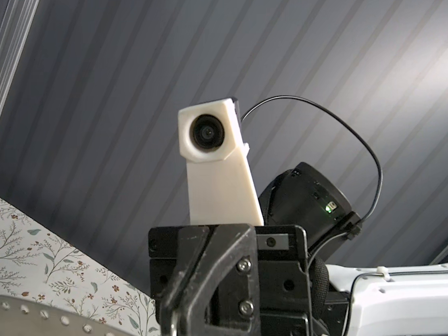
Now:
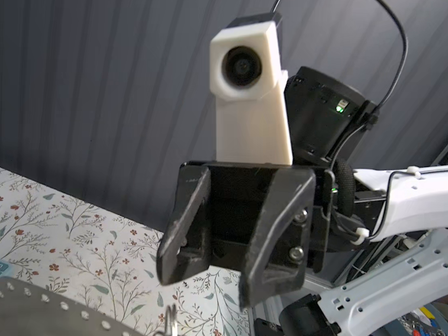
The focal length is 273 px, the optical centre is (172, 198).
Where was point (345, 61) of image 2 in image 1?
[345, 165]
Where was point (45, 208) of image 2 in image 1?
[27, 244]
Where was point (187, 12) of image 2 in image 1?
[210, 91]
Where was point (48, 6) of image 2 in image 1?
[82, 56]
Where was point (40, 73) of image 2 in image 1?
[58, 111]
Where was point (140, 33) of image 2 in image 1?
[163, 98]
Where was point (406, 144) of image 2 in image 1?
[394, 253]
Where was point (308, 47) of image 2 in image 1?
[313, 146]
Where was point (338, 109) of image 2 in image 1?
moved
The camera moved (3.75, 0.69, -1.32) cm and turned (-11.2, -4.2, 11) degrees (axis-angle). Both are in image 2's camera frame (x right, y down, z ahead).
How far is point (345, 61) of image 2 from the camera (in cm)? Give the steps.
In image 1: (345, 165)
Lens distortion: small, but non-square pixels can throw off triangulation
Depth ≈ 51.6 cm
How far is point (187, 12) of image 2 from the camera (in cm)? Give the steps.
In image 1: (210, 91)
Lens distortion: small, but non-square pixels can throw off triangulation
Depth ≈ 51.7 cm
